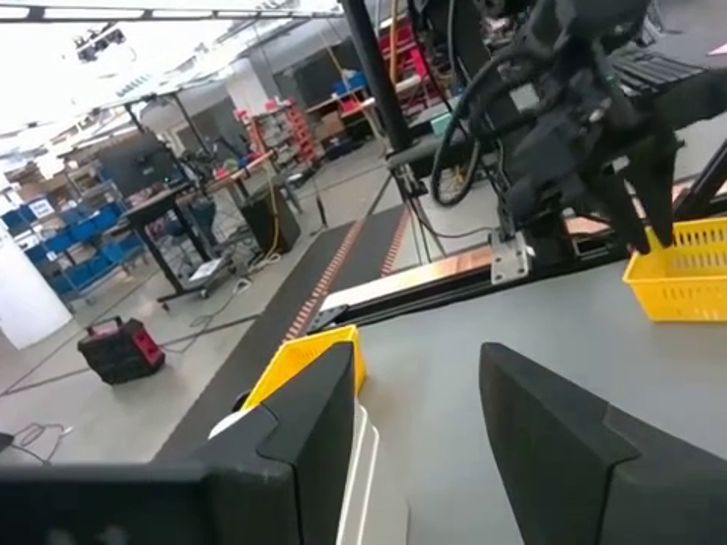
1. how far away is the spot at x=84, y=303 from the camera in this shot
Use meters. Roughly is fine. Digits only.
5.42
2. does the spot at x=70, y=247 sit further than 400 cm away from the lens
Yes
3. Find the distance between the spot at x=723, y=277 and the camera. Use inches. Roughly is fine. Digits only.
16
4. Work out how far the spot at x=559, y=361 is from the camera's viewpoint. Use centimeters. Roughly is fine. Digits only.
48
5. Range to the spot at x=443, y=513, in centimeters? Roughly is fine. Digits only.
39
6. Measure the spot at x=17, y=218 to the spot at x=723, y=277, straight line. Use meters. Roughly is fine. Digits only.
5.70
